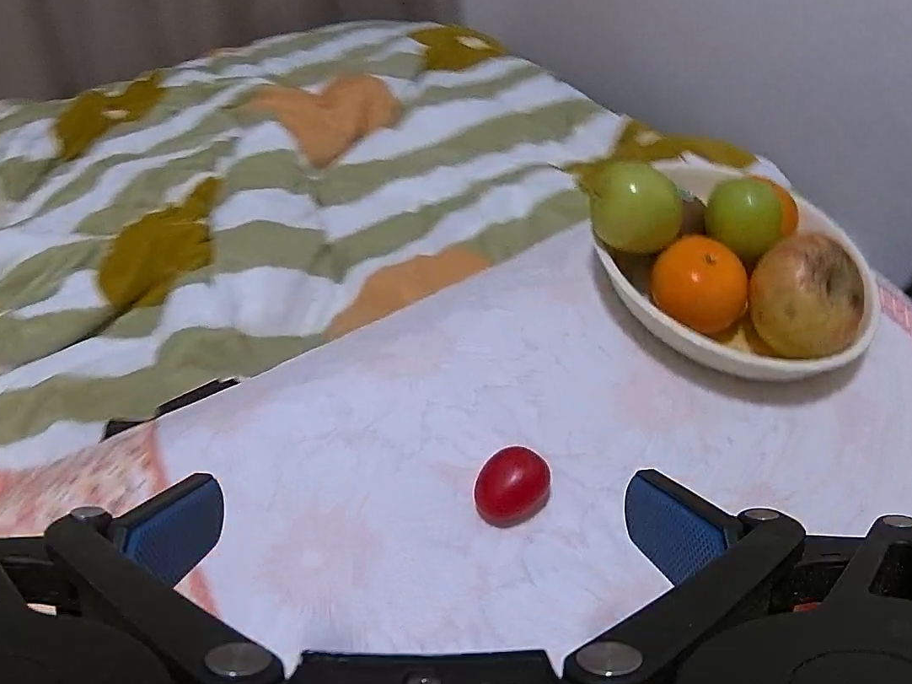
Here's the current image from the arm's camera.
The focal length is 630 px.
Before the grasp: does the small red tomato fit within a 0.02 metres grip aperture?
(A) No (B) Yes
(A)

